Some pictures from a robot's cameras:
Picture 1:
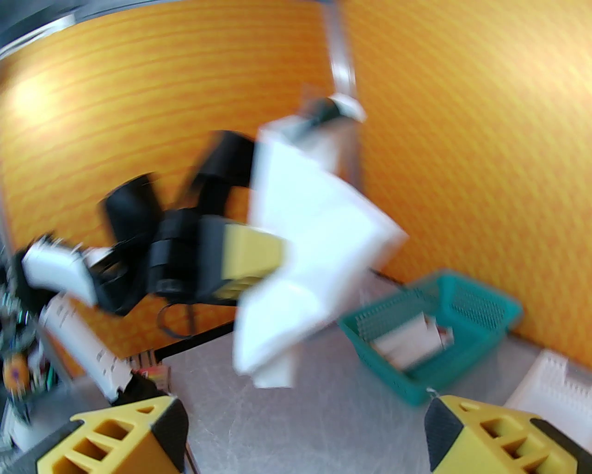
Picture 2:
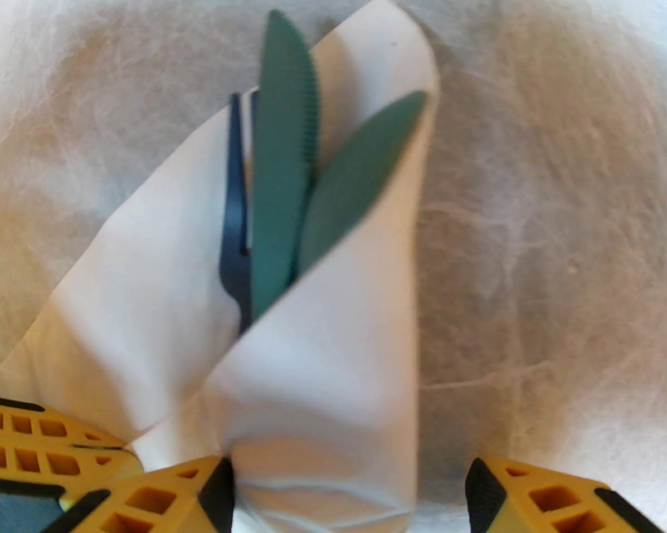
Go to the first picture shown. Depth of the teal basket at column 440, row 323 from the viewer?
around 27.7 in

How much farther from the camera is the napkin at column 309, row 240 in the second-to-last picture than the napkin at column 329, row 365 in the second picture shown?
4.1 in

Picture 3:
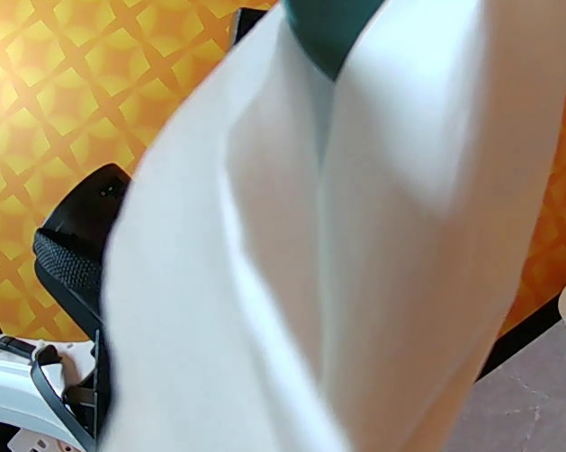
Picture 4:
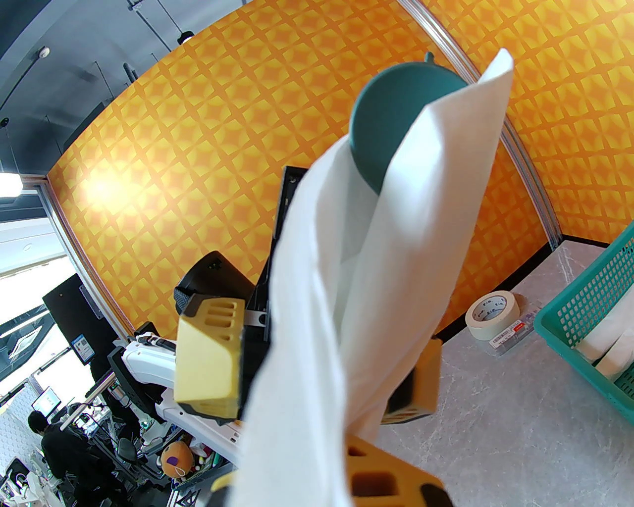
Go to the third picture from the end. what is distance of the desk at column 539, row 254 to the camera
around 3.3 in

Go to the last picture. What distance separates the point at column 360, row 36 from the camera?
around 24.2 in

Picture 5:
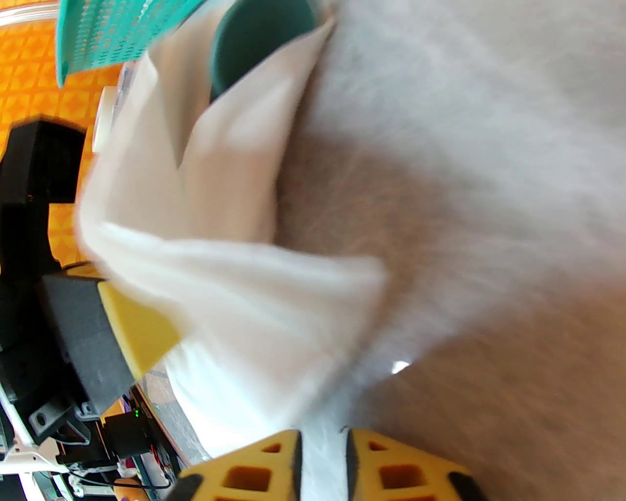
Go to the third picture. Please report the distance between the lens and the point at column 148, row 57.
around 26.4 in

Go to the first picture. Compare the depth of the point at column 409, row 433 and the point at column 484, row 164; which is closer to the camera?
the point at column 409, row 433

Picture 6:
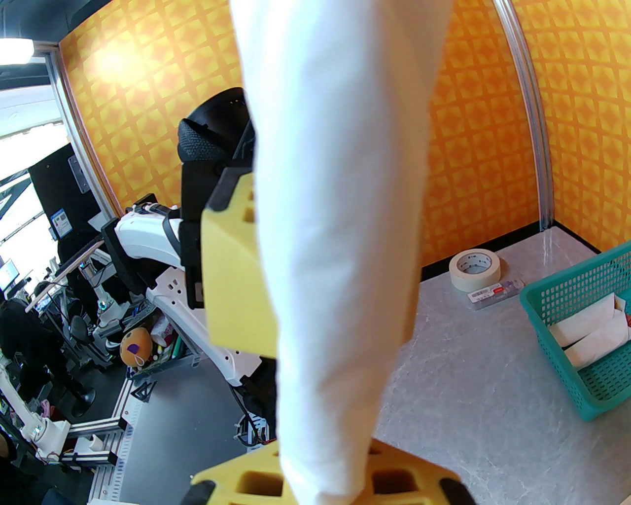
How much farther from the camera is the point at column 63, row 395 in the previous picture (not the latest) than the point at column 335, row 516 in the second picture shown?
0.9 in

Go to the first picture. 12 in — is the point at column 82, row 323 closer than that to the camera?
no

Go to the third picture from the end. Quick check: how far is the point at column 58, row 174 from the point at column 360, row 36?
around 32.2 in

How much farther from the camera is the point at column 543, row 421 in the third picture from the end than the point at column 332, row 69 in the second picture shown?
10.5 in

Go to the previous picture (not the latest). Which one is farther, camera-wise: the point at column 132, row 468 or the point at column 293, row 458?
the point at column 132, row 468

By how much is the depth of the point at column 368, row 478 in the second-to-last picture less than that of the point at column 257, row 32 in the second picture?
0.9 in

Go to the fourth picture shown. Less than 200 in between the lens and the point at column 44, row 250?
yes

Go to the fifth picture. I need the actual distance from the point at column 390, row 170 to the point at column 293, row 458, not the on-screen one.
around 3.0 in

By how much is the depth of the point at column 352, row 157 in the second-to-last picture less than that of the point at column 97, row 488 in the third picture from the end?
59.8 in

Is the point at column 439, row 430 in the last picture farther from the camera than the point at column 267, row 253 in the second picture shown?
yes

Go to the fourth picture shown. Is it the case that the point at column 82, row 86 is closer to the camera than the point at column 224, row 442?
no

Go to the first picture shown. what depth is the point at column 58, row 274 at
around 12.4 in

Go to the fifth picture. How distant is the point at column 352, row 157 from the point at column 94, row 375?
around 4.4 in

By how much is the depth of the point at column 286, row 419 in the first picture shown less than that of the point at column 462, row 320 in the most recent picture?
3.1 in

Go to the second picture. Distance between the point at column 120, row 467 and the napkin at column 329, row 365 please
around 2.9 in

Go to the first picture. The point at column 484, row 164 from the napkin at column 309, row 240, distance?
around 23.8 in

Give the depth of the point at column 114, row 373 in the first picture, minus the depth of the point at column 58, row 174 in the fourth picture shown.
-7.7 in

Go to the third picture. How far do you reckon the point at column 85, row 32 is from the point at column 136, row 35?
around 2.5 in

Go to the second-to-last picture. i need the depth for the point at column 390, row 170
around 3.1 in

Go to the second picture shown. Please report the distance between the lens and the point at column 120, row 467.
around 3.2 in

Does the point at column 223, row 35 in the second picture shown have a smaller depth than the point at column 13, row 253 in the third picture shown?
yes

